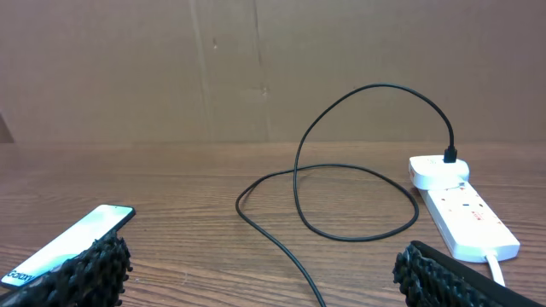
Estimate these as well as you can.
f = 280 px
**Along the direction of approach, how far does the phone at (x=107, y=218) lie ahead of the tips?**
Approx. 27.3 centimetres.

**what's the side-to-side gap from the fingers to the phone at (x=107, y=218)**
25.7 centimetres to the left.

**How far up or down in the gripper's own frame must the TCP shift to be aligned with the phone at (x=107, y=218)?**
20.1 centimetres down.

